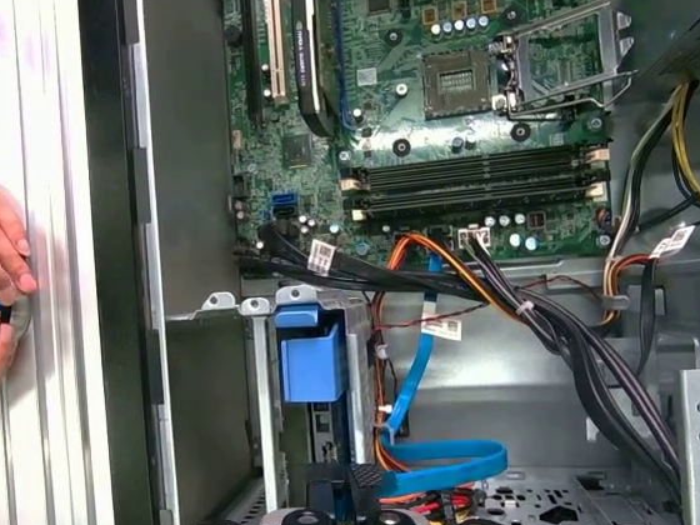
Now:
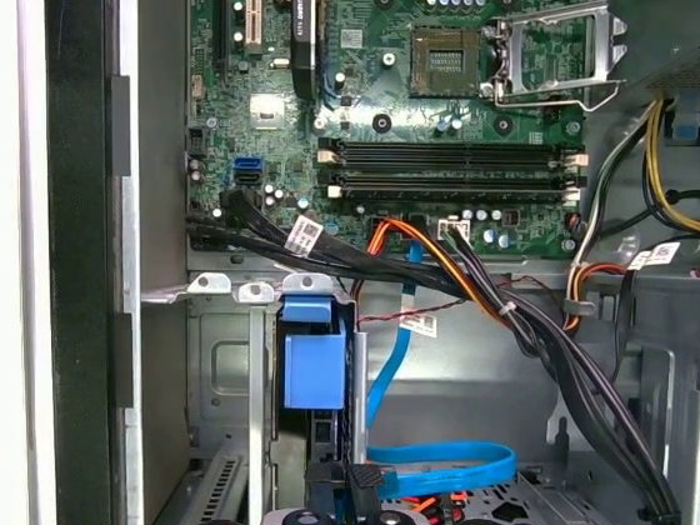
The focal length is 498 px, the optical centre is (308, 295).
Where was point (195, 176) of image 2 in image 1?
[240, 216]
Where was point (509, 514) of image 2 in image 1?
[557, 517]
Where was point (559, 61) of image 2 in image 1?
[573, 63]
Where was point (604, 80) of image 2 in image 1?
[615, 74]
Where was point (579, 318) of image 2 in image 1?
[614, 312]
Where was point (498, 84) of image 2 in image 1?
[510, 94]
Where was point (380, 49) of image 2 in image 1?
[393, 81]
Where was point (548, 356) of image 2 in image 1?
[568, 352]
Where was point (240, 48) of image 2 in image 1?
[271, 101]
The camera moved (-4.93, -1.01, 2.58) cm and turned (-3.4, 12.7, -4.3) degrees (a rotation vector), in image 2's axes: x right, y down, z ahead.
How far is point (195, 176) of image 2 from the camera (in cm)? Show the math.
In image 1: (240, 216)
Lens distortion: small
Without the rotation = (240, 216) rotated by (3.4, -12.7, 4.3) degrees = (128, 170)
Shift in x = 128 - 195 = -67 px
Pixels from centre = 128 - 308 = -180 px
Depth = (focal length · move right - pixels from centre · move ahead) / shift = (498 · (-4.93) - (-180) · 2.58) / (-67) = (-2455.14 - (-464.4)) / (-67) = -1990.74 / (-67) = 29.7 cm
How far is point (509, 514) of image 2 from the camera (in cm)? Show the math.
In image 1: (557, 517)
Lens distortion: small
Without the rotation = (557, 517) rotated by (3.4, -12.7, 4.3) degrees = (413, 480)
Shift in x = 413 - 509 = -96 px
Pixels from centre = 413 - 308 = 105 px
Depth = (focal length · move right - pixels from centre · move ahead) / shift = (498 · (-4.93) - 105 · 2.58) / (-96) = (-2455.14 - 270.9) / (-96) = -2726.04 / (-96) = 28.4 cm
